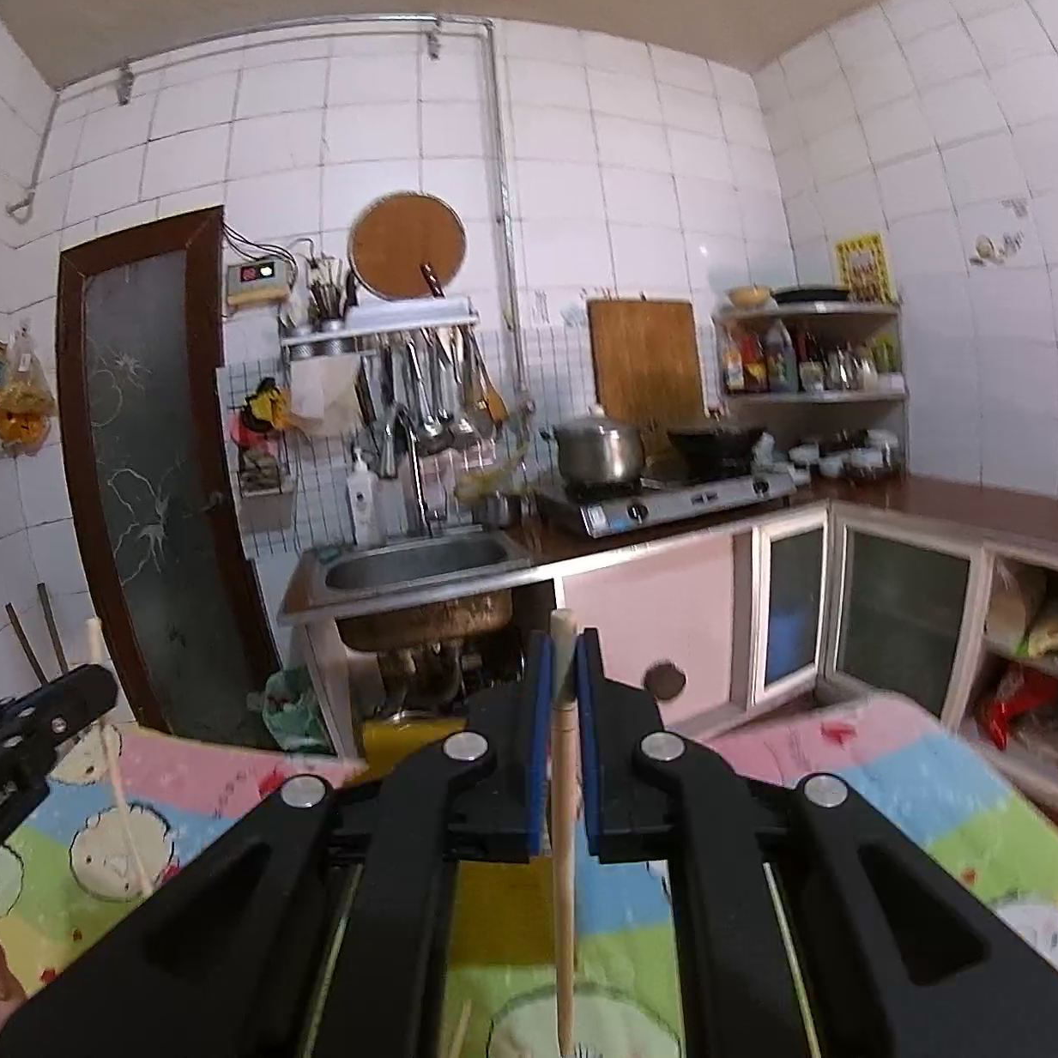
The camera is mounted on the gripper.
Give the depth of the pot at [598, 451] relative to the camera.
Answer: 1.37 meters
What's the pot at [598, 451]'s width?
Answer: 0.23 meters
